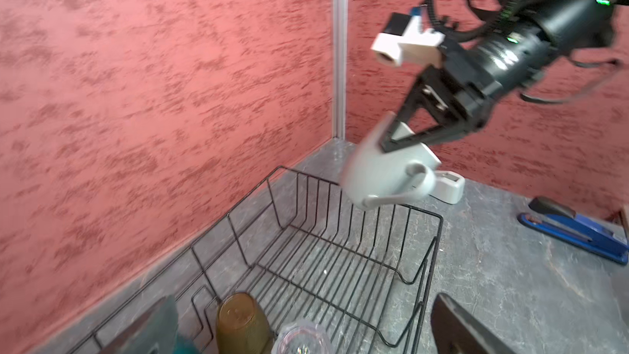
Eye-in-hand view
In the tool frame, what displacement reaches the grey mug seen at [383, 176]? The hand-frame displacement from the fingertips to the grey mug seen at [383, 176] is 8.9 cm right, 5.5 cm down and 18.6 cm forward.
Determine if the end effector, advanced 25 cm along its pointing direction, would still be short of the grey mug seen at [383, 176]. No
